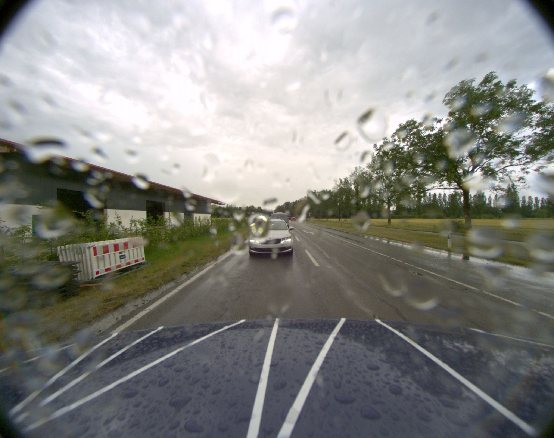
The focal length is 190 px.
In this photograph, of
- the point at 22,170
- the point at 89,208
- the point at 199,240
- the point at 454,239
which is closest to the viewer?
the point at 454,239

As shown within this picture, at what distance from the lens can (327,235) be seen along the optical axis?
44.1 feet

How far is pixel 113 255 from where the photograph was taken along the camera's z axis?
6281 mm

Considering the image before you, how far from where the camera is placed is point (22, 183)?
17.9 metres

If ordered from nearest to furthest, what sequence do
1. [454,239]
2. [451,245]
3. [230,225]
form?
[451,245], [454,239], [230,225]

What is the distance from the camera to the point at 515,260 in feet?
20.5

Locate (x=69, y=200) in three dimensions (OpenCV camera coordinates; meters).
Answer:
(-45.43, -4.53, 42.30)

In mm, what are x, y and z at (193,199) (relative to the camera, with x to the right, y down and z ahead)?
(-23436, -6075, 54049)

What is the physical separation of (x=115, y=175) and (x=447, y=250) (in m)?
34.1

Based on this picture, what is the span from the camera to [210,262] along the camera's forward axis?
7.18m

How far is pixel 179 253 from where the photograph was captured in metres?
10.4

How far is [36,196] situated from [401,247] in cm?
3106

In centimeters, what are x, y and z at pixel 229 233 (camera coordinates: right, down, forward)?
(-575, 145, 2289)

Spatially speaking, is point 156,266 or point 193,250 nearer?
point 156,266

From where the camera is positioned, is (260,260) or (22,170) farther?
(22,170)

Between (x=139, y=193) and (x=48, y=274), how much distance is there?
34772 mm

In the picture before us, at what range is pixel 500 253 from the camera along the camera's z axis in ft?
25.8

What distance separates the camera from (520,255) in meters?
7.59

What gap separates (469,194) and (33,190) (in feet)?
135

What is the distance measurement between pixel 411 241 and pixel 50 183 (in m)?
32.9

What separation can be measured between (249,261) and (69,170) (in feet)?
91.5

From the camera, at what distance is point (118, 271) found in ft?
20.9

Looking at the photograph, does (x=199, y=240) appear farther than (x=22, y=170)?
No
